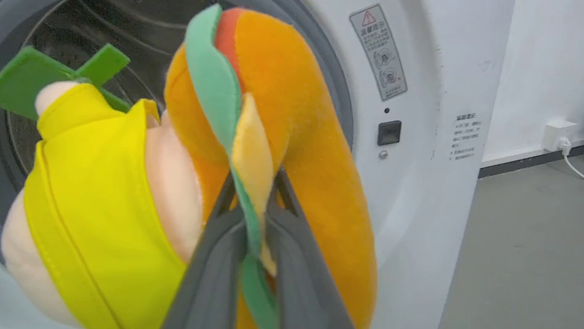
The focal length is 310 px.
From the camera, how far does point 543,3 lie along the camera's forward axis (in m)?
0.877

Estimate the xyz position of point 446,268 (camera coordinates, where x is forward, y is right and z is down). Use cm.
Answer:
(38.5, 18.4, 12.5)

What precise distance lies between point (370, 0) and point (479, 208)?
918 mm

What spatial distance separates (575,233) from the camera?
848 millimetres

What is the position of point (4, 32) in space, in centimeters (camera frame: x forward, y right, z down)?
(17.4, -18.9, -8.7)

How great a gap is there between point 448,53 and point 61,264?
28.8cm

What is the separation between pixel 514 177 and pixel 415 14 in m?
1.097

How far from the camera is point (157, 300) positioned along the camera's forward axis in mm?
109

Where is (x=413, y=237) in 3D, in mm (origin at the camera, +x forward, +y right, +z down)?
(339, 128, 77)

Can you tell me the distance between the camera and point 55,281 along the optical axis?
3.99 inches

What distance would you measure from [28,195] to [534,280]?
0.932 m

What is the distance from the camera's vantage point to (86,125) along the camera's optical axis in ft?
0.383

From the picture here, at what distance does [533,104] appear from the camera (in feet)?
3.390

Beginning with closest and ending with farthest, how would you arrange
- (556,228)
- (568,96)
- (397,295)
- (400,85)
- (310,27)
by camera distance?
(310,27) → (400,85) → (397,295) → (556,228) → (568,96)

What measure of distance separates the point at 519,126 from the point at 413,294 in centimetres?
94.1

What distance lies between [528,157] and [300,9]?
121.9cm

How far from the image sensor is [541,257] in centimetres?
78.3

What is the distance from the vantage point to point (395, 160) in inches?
12.28

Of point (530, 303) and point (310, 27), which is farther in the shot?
point (530, 303)

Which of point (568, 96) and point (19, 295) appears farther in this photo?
point (568, 96)

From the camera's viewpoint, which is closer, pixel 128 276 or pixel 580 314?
pixel 128 276

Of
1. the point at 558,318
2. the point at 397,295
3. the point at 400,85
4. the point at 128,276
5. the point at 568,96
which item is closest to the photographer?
the point at 128,276

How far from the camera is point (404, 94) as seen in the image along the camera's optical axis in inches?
11.12
